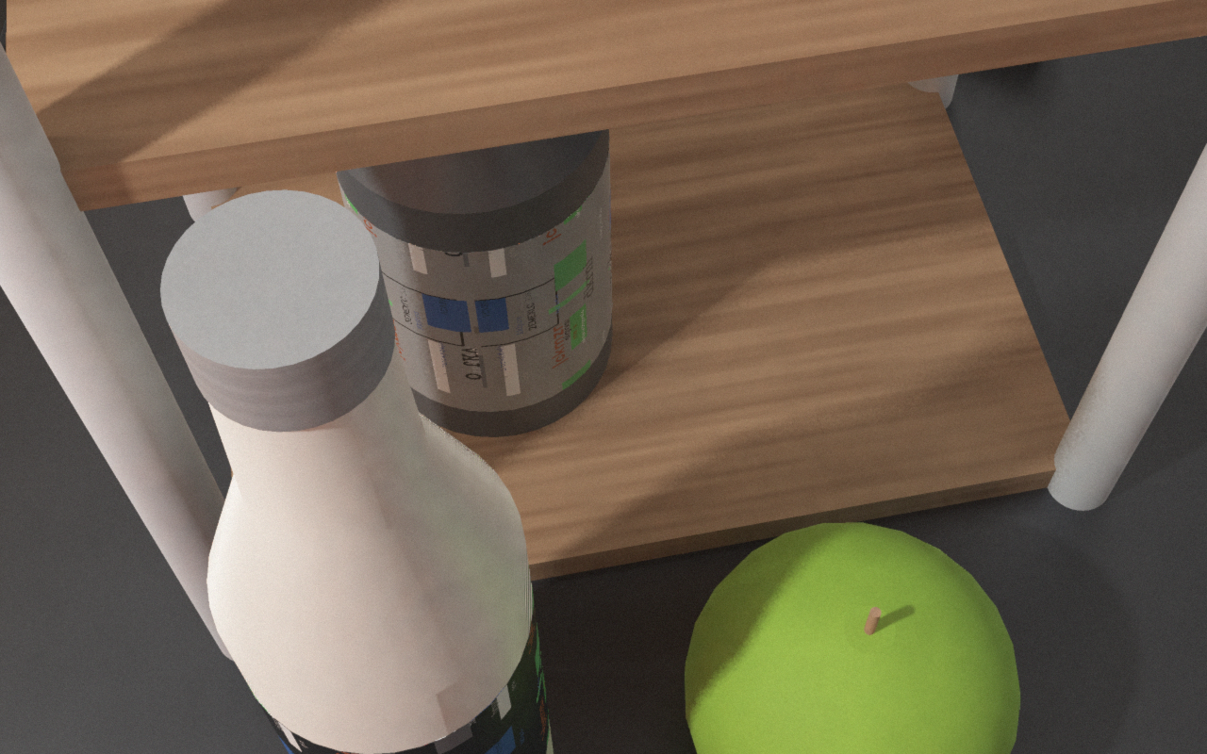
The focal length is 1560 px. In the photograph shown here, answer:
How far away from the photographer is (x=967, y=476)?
1.456ft

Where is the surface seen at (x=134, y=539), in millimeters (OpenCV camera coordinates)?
(-135, 47, 449)

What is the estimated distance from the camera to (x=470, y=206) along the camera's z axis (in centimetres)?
36.1

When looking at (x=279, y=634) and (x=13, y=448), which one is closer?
(x=279, y=634)

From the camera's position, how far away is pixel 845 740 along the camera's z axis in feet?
1.133

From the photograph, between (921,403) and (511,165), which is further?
(921,403)

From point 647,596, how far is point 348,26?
209 millimetres

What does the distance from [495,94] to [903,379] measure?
22.4 cm

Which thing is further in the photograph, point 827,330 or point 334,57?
point 827,330

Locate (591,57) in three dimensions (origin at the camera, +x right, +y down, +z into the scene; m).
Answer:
(-0.002, -0.056, 0.275)

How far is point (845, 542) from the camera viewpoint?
37.1cm

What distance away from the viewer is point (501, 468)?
447 mm

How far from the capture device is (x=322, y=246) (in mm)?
217

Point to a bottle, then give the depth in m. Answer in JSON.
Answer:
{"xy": [348, 501], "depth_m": 0.241}

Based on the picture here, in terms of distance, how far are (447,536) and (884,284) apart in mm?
247

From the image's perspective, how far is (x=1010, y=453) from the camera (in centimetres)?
44.7

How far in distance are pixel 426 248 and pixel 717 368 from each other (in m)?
0.120

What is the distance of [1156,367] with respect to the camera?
15.07 inches
